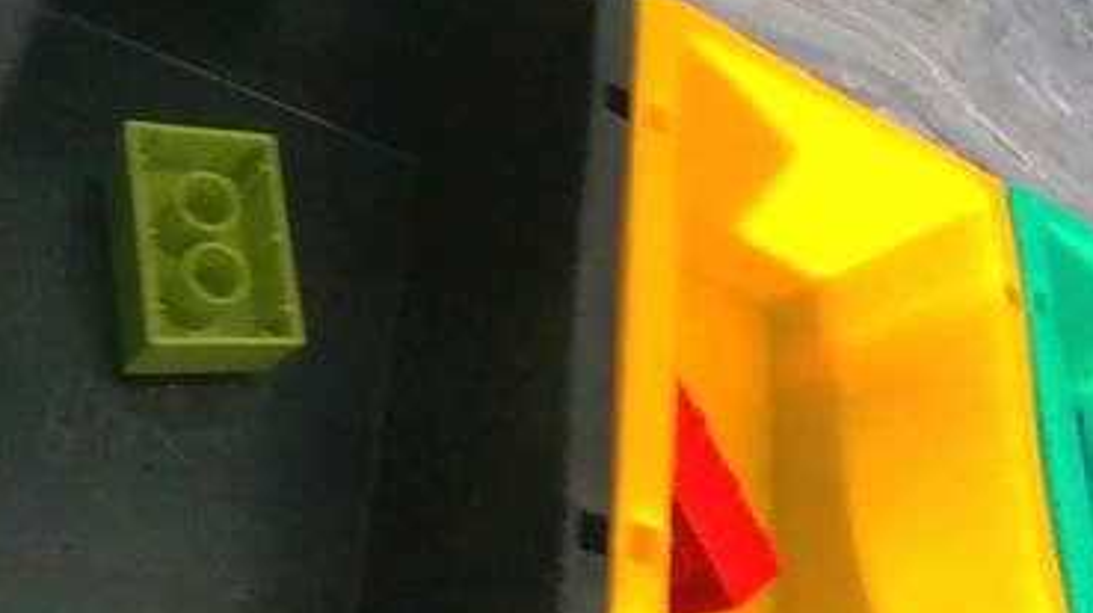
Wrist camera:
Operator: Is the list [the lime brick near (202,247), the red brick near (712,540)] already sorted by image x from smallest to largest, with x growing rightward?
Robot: Yes.
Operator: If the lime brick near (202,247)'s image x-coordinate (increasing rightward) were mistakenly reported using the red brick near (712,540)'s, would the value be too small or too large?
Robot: Too large.
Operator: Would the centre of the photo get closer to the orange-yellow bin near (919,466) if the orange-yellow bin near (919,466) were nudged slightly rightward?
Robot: No.
